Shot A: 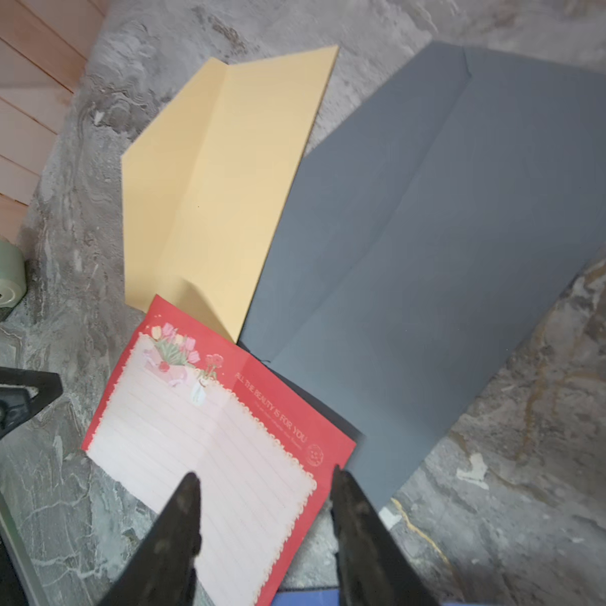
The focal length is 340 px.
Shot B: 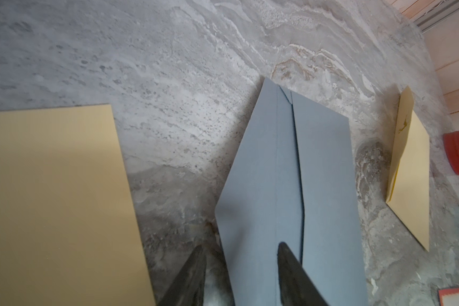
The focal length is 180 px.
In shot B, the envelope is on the right.
